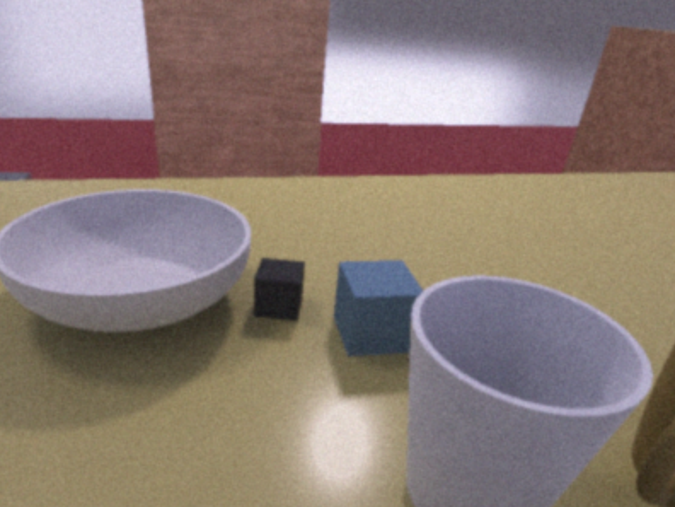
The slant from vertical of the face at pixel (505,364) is 8 degrees.
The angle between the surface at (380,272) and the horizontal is 0 degrees.
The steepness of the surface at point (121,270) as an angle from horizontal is 1 degree.
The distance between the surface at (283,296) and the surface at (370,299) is 6.8 centimeters.
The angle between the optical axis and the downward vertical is 63 degrees.
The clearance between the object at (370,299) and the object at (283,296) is 2.4 centimeters.
